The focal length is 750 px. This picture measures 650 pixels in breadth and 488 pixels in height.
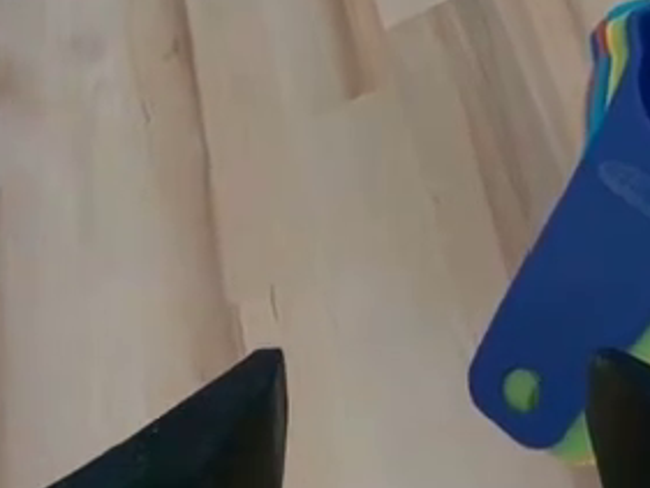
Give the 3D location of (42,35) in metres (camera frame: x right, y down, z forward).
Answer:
(-0.157, -0.117, 0.431)

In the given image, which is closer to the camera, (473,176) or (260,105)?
(473,176)

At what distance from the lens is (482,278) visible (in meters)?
0.26

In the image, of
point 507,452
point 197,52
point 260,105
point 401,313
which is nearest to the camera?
point 507,452

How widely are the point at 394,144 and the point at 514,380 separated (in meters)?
0.13

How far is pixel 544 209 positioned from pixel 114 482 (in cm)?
21.2

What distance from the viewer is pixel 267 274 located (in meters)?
0.30

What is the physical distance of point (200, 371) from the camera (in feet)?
0.99

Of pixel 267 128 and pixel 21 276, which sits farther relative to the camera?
pixel 21 276

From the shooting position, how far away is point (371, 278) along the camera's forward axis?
0.911 ft

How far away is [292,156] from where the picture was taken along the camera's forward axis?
31.5 centimetres

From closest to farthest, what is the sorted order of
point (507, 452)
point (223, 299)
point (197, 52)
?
point (507, 452)
point (223, 299)
point (197, 52)

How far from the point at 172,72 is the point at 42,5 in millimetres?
127

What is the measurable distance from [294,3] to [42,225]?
0.535ft

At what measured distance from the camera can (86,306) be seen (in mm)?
344

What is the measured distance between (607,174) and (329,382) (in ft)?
0.44

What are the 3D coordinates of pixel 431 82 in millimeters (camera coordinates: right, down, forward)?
(42, -64, 293)

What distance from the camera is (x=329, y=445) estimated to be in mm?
263

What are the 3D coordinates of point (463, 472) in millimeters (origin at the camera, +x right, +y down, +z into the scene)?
(45, 73, 237)

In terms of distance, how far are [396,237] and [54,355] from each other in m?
0.17

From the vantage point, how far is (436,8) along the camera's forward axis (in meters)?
0.30

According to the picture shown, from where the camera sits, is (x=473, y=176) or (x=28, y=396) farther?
(x=28, y=396)

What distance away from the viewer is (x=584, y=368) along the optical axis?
6.64 inches
